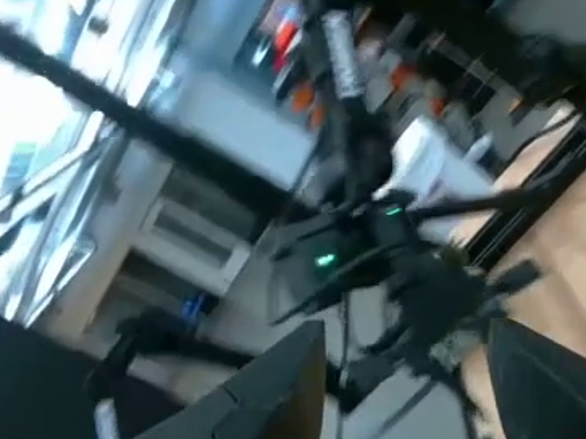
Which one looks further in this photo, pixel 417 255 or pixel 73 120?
pixel 73 120

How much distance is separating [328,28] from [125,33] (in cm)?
440.7

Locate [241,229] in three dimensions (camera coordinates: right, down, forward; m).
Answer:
(-0.529, 0.120, 5.669)

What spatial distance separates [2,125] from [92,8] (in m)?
1.107

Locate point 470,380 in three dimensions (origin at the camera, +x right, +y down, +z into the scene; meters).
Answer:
(0.230, 0.208, 0.641)

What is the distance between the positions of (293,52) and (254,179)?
84.72 inches

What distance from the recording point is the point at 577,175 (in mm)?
662

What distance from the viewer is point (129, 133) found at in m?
0.706

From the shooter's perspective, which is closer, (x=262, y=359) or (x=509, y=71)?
(x=262, y=359)

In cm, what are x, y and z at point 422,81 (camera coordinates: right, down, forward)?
(76.0, -80.5, 302.8)

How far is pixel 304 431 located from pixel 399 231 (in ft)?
1.241

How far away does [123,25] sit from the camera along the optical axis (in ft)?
14.540

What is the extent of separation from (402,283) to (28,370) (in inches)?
84.05

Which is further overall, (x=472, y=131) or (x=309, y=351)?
(x=472, y=131)

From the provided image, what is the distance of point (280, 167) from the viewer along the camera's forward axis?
5470 mm

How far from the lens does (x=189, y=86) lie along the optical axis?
17.252 feet

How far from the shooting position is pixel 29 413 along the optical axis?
2026 mm

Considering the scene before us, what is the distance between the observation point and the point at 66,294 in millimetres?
5123

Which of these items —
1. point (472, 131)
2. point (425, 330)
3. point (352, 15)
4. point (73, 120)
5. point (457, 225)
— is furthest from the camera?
point (73, 120)

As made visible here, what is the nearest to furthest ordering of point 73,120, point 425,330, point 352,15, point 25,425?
point 425,330
point 352,15
point 25,425
point 73,120

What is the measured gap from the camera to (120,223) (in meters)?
5.247

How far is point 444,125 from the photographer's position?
296.0 centimetres

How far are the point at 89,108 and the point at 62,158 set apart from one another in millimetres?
3816
